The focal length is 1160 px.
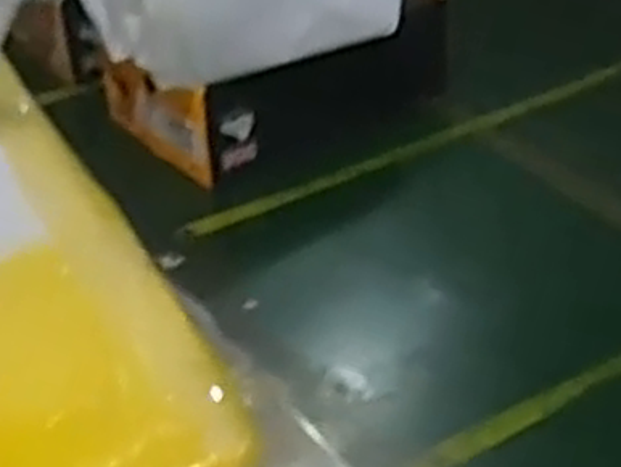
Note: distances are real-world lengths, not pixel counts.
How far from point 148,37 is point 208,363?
41.0 centimetres

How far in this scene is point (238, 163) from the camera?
117.2cm

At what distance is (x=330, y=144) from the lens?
1220 mm

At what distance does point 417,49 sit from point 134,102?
0.30 metres

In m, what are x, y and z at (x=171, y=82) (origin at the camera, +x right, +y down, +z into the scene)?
(-0.133, -0.142, 1.119)

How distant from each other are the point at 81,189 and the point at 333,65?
0.30 m

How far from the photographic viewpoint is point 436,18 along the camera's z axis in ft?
4.12

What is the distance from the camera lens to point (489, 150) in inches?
48.39

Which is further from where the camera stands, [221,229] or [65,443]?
[221,229]

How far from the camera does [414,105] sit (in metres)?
1.26

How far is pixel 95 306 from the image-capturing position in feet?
2.83

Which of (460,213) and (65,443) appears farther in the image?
(460,213)

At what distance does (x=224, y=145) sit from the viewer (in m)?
1.16

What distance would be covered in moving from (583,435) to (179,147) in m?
0.51

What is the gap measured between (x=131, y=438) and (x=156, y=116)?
513 mm

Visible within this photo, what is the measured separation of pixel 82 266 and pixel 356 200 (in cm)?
36.5

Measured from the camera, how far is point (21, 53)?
1423mm

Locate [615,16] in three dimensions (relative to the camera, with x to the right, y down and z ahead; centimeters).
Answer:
(36.5, -25.7, 144.6)

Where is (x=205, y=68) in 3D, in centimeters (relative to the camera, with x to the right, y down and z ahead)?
(-9.9, -15.2, 109.9)

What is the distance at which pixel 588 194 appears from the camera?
4.001 ft
